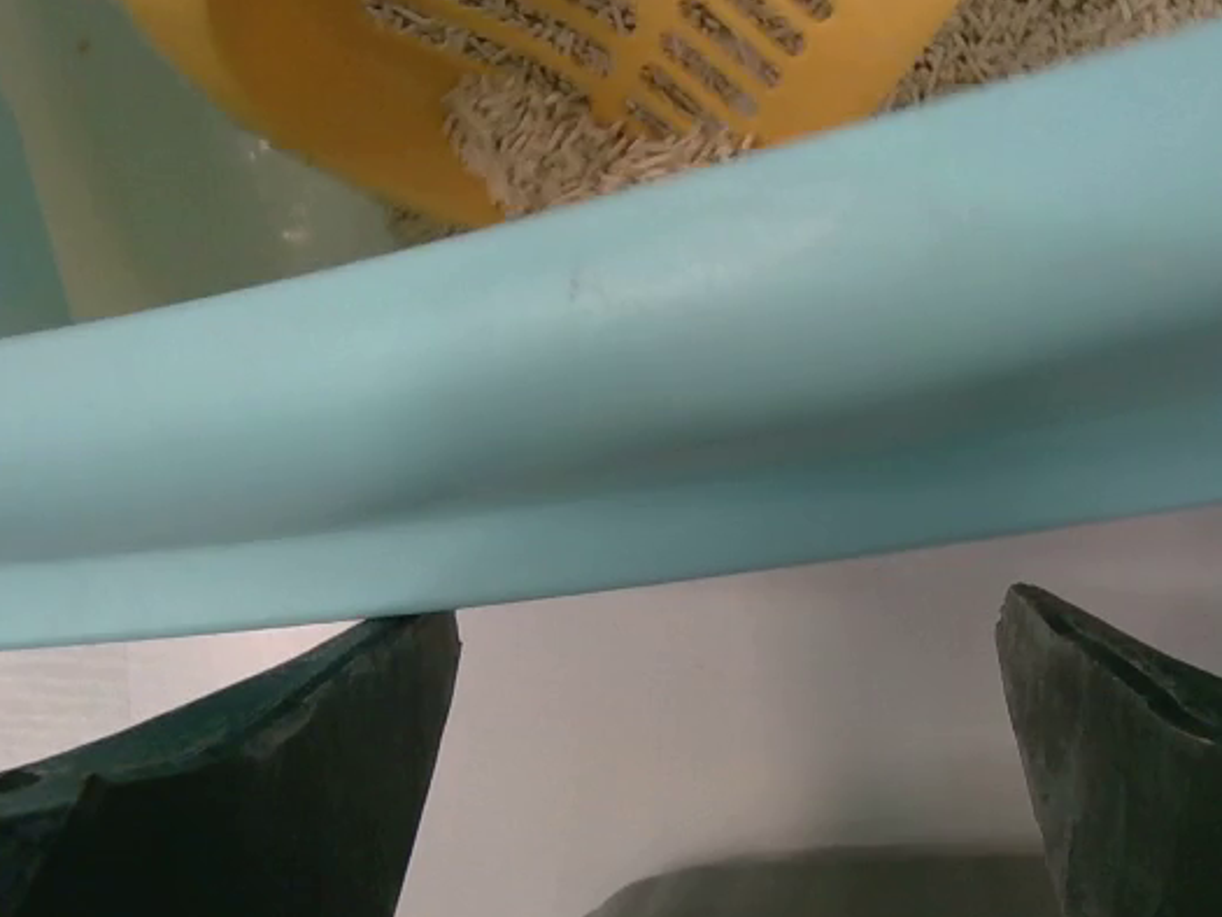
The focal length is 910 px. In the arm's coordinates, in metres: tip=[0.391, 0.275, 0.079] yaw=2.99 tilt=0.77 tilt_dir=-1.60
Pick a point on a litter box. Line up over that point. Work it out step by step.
Litter box: pixel (1155, 275)
Spot straight below the gripper: (755, 541)
Gap right in the picture ≈ 0.040 m
Gap up in the picture ≈ 0.044 m
Picture right, in the arm's axes = (cos(yaw), sin(yaw)) = (cos(2.99), sin(2.99)) = (-0.989, 0.151)
Picture up, in the arm's axes = (-sin(yaw), cos(yaw)) = (-0.151, -0.989)
Move = gap right × picture right + gap up × picture up = 0.040 × (-0.989, 0.151) + 0.044 × (-0.151, -0.989) = (-0.046, -0.037) m
New position = tip + move = (0.391, 0.275) + (-0.046, -0.037) = (0.345, 0.238) m
Length of the move = √((-0.046)² + (-0.037)²) = 0.059 m
Lined up before moving (within 0.02 m)? 0.059 ≥ 0.02, so no
